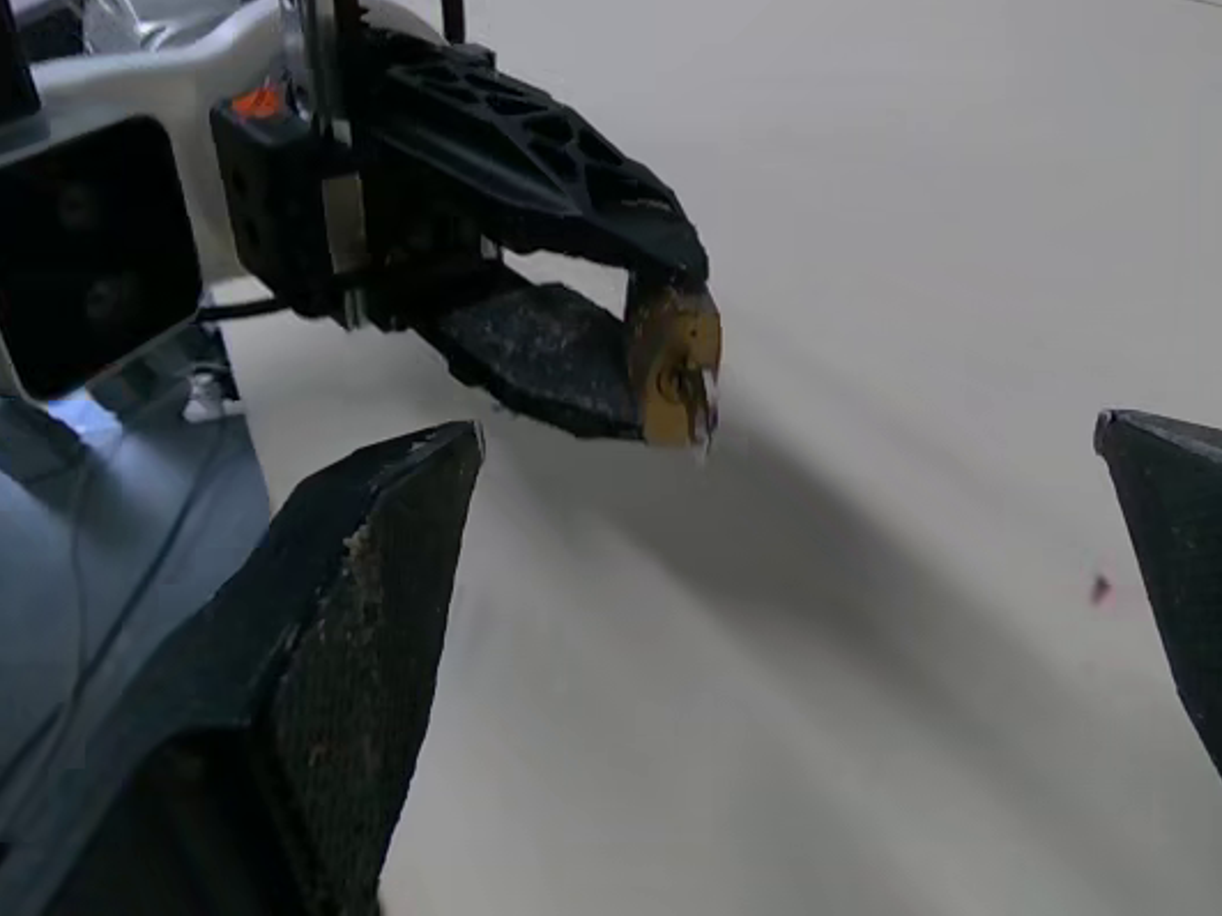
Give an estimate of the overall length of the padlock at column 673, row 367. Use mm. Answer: 24 millimetres or so.
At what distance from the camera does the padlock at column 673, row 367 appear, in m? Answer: It's roughly 0.134 metres from the lens.
